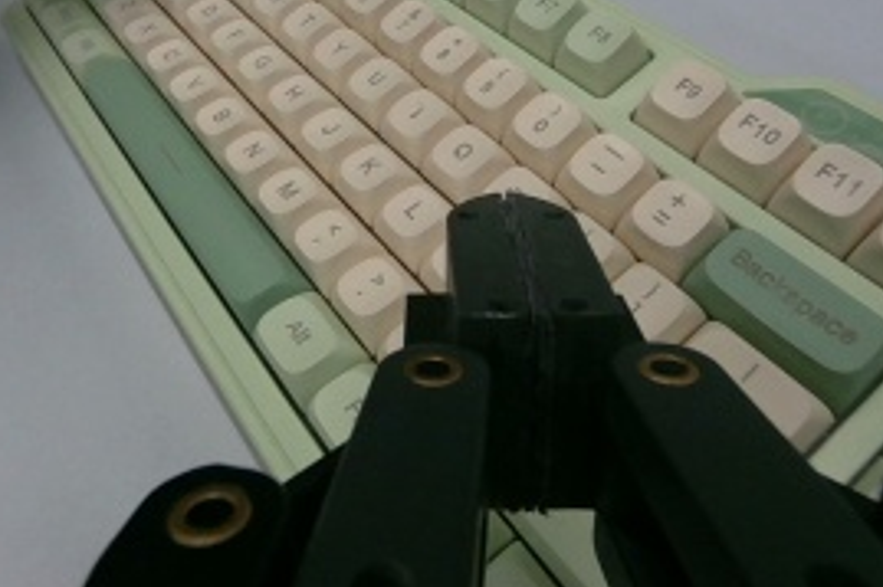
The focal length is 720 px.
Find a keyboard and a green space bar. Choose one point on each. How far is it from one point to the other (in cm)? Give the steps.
Keyboard: at (320, 67), depth ≈ 20.3 cm
Green space bar: at (251, 270), depth ≈ 16.5 cm
Gap in the image plane ≈ 5.5 cm
Depth gap = 20.3 - 16.5 = 3.8 cm
Straight-line distance = sqrt(gap in the image plane^2 + depth gap^2) = sqrt(5.5^2 + 3.8^2) = 6.7 cm
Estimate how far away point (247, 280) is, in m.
0.163
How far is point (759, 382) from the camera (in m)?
0.126
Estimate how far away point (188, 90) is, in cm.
20.7
